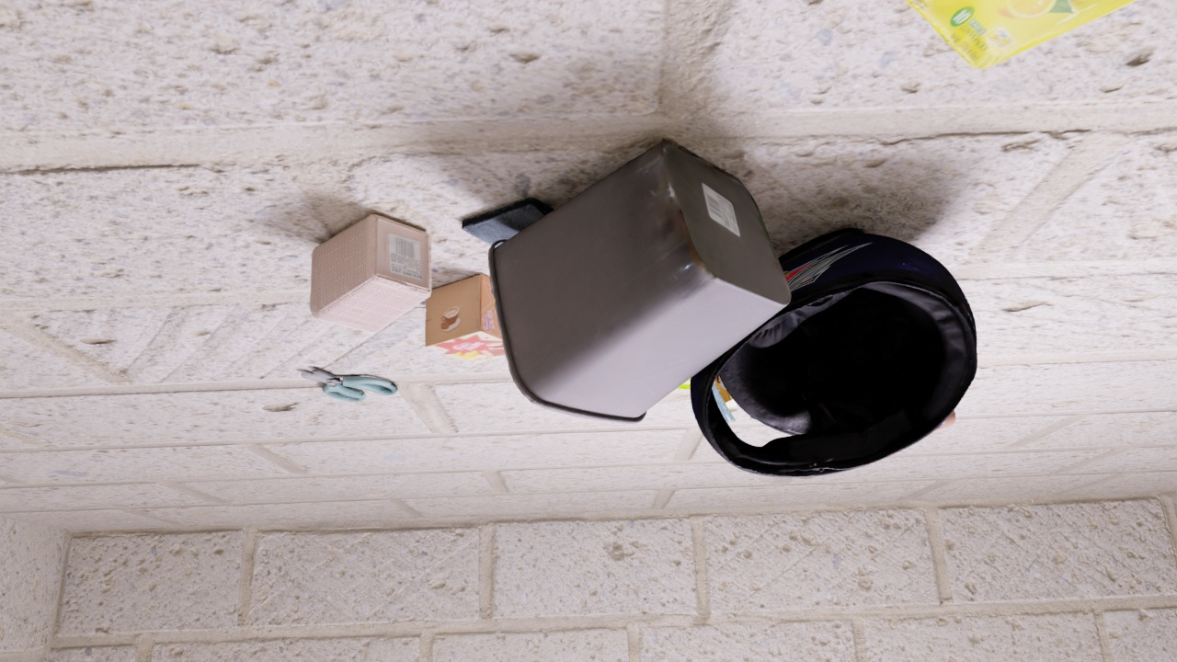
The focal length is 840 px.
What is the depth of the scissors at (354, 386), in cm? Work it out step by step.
Edges: (301, 375), (397, 389)
Actual size parallel to the image plane ≈ 16.2 cm
Size in pixels = √((397 - 301)² + (389 - 375)²) = 97 px
Distance = focal length × actual size / size in pixels = 840 × 16.2 / 97 = 140.3 cm
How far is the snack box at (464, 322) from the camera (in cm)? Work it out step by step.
Edges: (473, 275), (473, 359)
Actual size parallel to the image plane ≈ 10.7 cm
Size in pixels = 359 - 275 = 84 px
Distance = focal length × actual size / size in pixels = 840 × 10.7 / 84 = 107.0 cm
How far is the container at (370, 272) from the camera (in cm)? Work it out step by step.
Edges: (311, 272), (430, 272)
Actual size parallel to the image plane ≈ 12.8 cm
Size in pixels = 430 - 311 = 119 px
Distance = focal length × actual size / size in pixels = 840 × 12.8 / 119 = 90.4 cm
